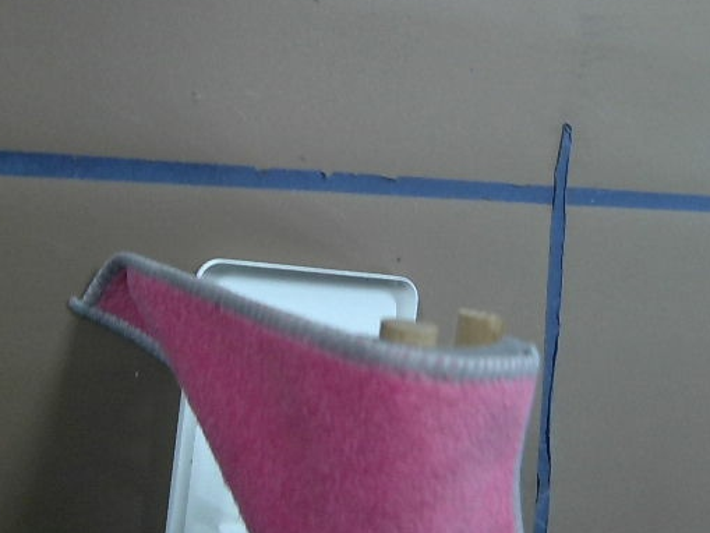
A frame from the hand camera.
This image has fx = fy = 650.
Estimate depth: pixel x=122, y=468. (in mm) 276
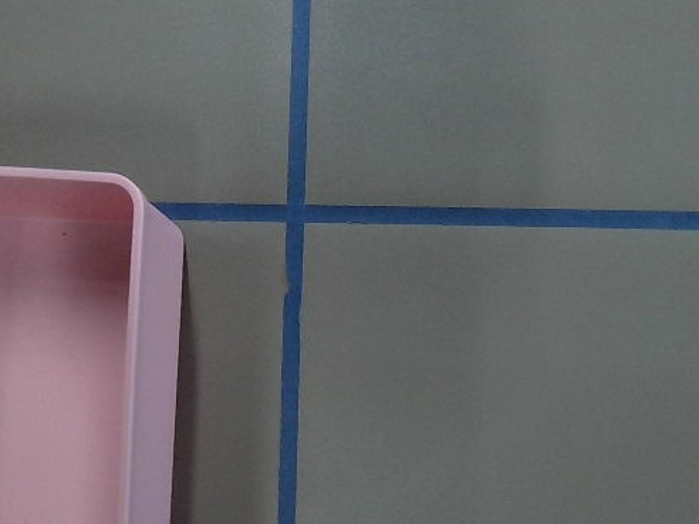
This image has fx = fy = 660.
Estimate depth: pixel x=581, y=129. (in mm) 377
